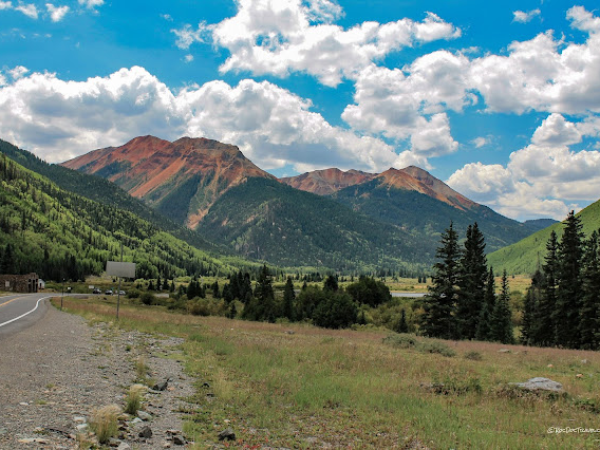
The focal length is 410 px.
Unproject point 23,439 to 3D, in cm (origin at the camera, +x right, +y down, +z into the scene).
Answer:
(-471, 367, 688)

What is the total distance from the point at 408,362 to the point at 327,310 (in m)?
40.6

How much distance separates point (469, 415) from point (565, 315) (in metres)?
45.1

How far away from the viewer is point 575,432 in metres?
10.6

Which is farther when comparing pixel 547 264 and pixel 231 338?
pixel 547 264

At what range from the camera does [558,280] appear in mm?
50545

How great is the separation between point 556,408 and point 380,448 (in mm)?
7226

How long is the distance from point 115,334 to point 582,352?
117ft

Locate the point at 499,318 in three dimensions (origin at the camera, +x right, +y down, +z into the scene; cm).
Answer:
(2542, 1197, 5191)

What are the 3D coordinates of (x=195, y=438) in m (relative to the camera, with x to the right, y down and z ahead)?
(-2.28, 4.70, 8.88)

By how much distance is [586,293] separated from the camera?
4561 centimetres

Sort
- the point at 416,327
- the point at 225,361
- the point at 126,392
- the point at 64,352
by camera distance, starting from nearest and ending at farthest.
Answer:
1. the point at 126,392
2. the point at 64,352
3. the point at 225,361
4. the point at 416,327

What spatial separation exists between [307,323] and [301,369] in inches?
1648

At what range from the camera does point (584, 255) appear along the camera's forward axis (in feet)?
165

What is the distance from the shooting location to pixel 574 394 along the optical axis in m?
14.4

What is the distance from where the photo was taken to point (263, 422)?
1066 centimetres

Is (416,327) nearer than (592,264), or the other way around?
(592,264)

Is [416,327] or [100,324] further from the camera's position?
[416,327]

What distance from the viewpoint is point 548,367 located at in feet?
74.6

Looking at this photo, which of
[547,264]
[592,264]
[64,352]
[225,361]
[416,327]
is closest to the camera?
[64,352]

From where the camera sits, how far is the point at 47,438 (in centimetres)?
712

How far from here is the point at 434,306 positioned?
165ft

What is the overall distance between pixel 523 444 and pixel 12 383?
1259 centimetres
